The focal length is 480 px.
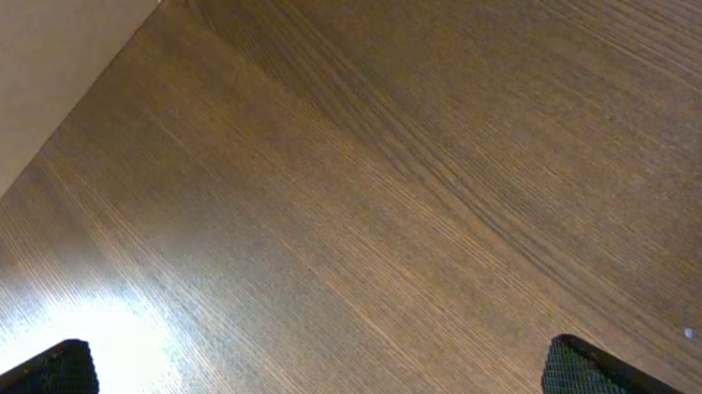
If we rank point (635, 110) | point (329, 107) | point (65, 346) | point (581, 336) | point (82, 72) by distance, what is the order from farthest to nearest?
1. point (82, 72)
2. point (329, 107)
3. point (635, 110)
4. point (581, 336)
5. point (65, 346)

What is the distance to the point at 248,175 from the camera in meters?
0.401

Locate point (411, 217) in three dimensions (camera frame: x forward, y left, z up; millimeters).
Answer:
(363, -44, -15)

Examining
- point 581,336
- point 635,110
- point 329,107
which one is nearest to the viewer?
point 581,336

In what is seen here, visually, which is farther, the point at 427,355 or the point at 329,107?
the point at 329,107

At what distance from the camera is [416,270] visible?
0.354 meters

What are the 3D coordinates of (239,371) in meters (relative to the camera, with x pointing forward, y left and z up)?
(0.367, 0.088, -0.136)

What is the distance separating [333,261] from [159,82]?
0.242m

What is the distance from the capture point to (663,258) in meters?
0.321

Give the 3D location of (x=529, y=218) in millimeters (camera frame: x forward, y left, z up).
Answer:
(344, -126, -16)

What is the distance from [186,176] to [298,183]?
10.5 centimetres

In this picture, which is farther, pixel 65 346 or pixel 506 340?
pixel 506 340

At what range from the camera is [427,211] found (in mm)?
361

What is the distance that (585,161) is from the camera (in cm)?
34.5

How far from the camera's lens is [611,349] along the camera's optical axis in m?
0.317

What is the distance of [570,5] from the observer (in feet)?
1.218

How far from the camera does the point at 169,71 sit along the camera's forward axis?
1.447 ft

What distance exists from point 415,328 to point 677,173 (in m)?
0.206

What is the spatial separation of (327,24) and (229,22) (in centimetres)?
9.7

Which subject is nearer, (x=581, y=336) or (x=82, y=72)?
(x=581, y=336)

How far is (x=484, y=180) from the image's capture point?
1.171ft

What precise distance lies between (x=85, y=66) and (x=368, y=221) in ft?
1.019

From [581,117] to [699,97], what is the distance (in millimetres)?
76
